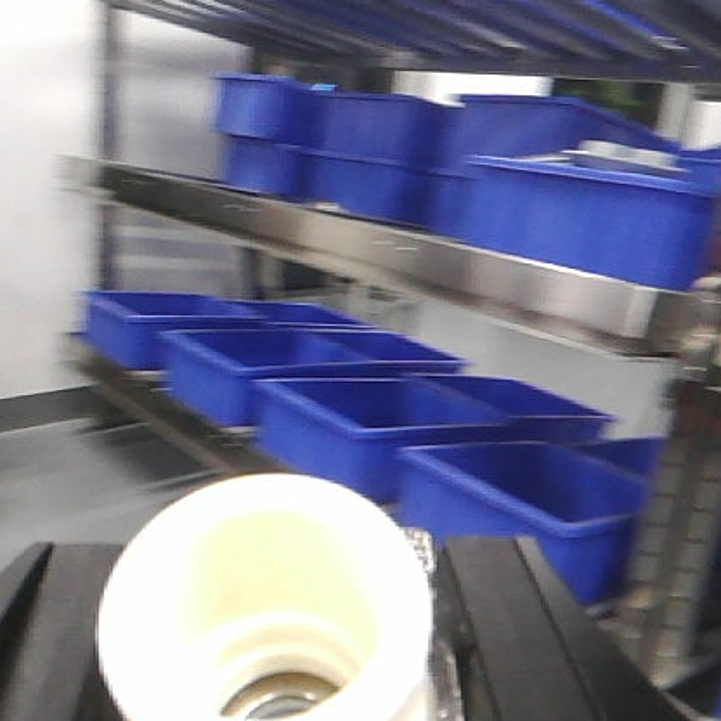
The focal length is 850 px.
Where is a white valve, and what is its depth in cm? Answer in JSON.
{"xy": [266, 621], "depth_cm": 10.2}
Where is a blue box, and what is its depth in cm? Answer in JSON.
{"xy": [558, 496], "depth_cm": 153.3}
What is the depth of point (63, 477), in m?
3.051
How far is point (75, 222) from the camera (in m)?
3.219
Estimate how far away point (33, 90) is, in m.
2.891
